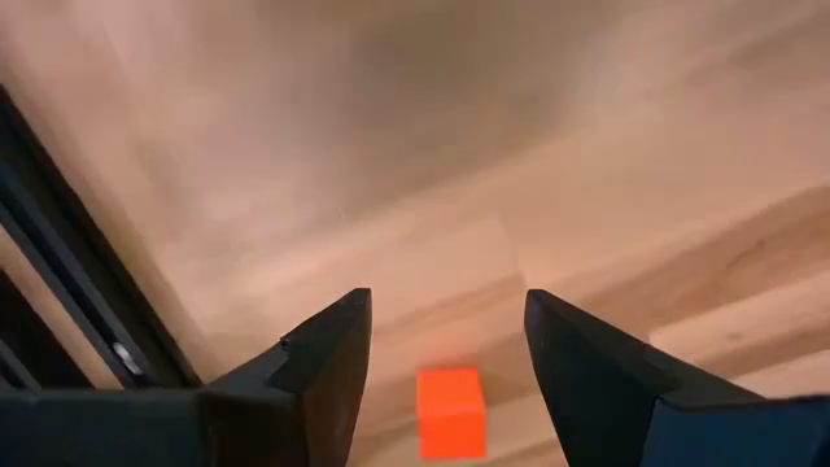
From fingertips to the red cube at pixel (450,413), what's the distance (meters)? 0.104 meters
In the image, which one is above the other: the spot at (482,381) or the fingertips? the fingertips
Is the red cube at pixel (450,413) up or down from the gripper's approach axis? down
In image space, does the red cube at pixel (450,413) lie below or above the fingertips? below
